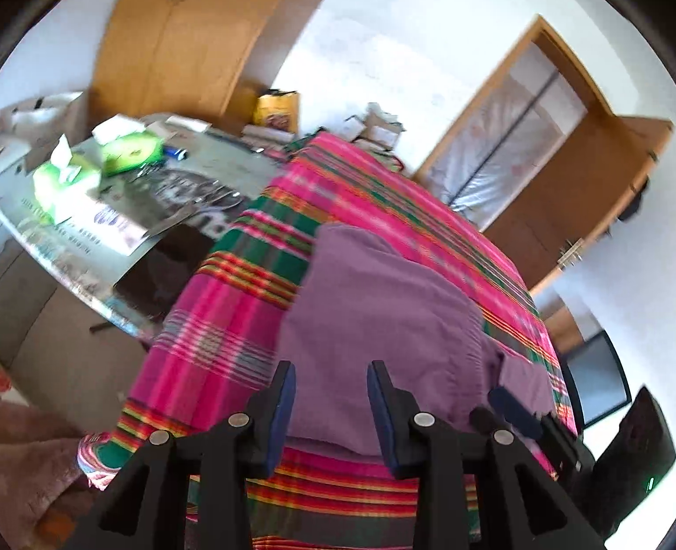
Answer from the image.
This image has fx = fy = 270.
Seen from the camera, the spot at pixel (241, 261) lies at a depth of 22.5 cm.
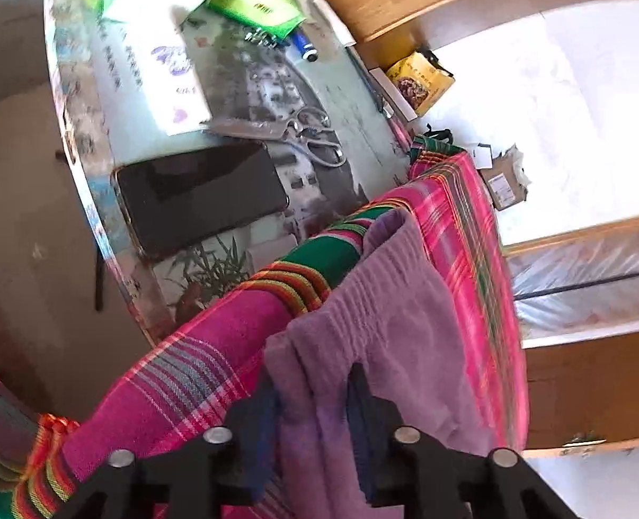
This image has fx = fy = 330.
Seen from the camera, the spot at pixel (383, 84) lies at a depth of 115.9 cm.
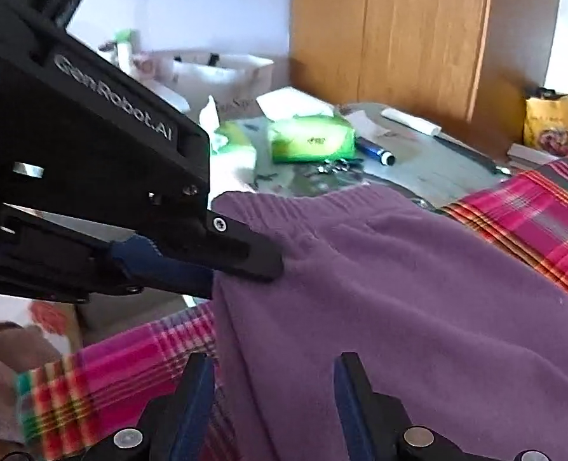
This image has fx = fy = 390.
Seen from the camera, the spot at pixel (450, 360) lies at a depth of 14.4 cm.
